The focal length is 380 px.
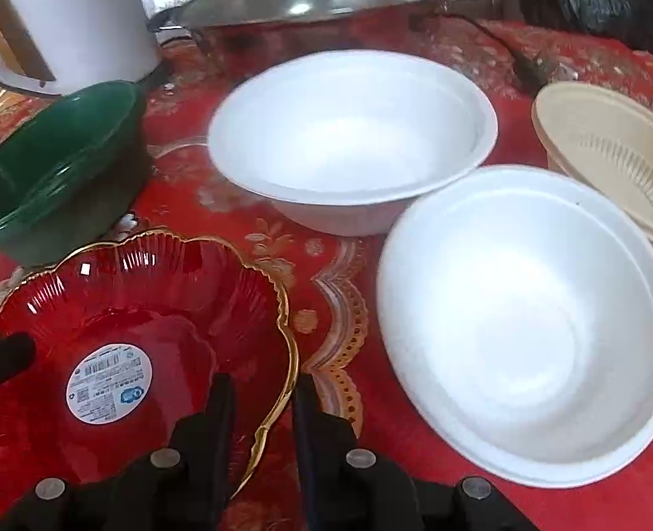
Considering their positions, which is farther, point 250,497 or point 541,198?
point 541,198

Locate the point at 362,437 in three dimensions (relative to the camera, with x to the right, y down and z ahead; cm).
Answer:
(1.6, 6.7, 14.2)

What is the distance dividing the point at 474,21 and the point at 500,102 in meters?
0.169

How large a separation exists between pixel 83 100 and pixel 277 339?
28.2 cm

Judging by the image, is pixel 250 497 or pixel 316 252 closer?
pixel 250 497

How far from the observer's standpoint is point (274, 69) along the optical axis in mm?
224

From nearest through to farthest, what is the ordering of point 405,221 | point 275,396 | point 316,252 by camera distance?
point 275,396, point 405,221, point 316,252

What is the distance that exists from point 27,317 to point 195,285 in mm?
91

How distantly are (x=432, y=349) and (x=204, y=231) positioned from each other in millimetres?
147

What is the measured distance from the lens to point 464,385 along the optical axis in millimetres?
141

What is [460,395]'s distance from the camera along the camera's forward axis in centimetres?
13.8

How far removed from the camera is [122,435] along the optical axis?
12.7 centimetres

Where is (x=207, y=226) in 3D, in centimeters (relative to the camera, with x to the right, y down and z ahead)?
(-7.0, -2.3, 21.9)

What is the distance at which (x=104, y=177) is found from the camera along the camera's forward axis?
0.200 m

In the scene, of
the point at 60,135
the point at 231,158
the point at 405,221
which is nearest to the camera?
the point at 405,221

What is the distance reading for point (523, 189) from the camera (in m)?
0.155

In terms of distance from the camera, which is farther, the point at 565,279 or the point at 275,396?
the point at 565,279

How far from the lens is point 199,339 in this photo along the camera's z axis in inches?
6.05

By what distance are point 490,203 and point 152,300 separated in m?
0.158

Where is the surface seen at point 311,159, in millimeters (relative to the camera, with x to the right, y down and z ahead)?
(-8, -66, 233)

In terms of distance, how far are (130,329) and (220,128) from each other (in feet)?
0.376

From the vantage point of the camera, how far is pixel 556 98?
0.661 feet

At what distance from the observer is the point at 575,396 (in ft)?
0.438
